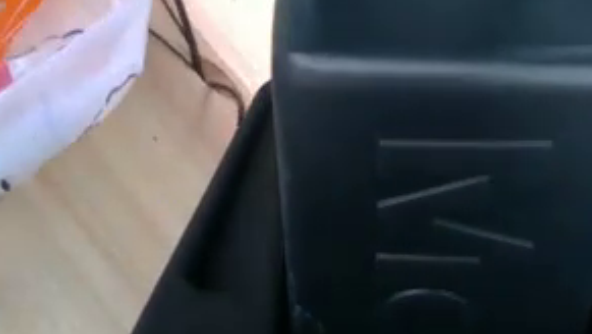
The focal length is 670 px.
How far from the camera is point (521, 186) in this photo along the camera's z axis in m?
0.060

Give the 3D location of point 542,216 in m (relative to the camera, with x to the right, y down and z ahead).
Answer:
(0.024, 0.005, 0.062)

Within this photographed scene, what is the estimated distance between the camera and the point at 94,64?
0.241m

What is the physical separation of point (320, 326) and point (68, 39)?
7.47 inches

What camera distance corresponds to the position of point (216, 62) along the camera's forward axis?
0.544 metres

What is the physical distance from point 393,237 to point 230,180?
0.119 ft

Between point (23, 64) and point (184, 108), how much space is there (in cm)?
22.7

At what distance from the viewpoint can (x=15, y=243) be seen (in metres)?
0.264

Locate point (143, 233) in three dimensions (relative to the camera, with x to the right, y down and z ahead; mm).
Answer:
(-72, 31, 326)

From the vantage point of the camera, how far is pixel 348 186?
62 millimetres

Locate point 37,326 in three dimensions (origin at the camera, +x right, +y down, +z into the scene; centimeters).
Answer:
(-9.0, 5.6, 24.7)

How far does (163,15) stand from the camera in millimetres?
526

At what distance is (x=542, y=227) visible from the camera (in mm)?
63

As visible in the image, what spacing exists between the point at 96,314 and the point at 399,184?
233 millimetres

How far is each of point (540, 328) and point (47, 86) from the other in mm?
190

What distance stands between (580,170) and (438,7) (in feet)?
0.066

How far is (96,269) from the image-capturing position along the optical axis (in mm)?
287

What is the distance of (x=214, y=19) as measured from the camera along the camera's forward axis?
556mm
